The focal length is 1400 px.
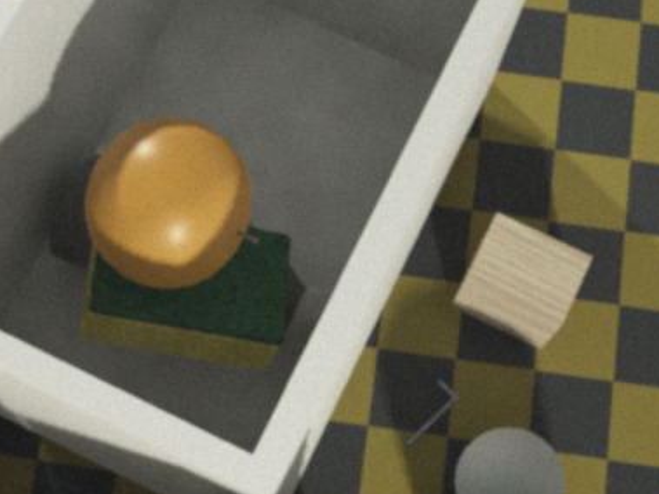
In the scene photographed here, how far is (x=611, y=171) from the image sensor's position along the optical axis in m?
0.814

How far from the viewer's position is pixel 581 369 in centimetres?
78.0

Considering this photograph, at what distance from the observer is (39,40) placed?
0.629m

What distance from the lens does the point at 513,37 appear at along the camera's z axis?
2.742ft

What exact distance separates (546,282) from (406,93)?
154 millimetres

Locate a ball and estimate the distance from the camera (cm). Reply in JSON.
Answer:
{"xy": [510, 482], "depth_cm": 70.4}

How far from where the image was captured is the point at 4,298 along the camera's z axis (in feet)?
2.473

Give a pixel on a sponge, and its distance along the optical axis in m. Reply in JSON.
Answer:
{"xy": [200, 312], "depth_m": 0.660}

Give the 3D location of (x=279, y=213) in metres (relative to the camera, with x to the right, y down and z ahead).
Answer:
(-0.029, -0.019, 0.794)

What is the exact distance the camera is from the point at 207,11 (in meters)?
0.828

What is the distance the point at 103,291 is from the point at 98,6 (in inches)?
5.68

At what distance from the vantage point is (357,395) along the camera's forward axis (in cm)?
76.9

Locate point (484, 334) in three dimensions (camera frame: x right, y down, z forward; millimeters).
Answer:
(86, 49, 783)

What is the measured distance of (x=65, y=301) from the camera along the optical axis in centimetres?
77.3
